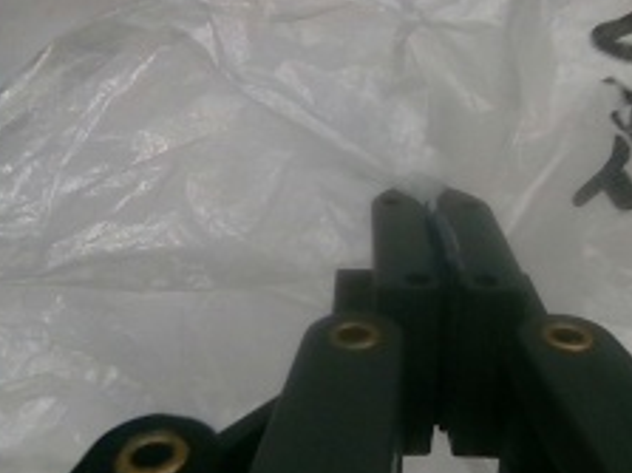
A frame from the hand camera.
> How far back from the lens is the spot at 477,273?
The depth is 8.1 centimeters.
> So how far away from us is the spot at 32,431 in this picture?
17.8 centimeters, roughly.
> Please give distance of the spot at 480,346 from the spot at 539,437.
Straight line: 1.6 centimeters.
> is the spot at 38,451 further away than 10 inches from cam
No
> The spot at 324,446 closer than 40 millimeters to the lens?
No
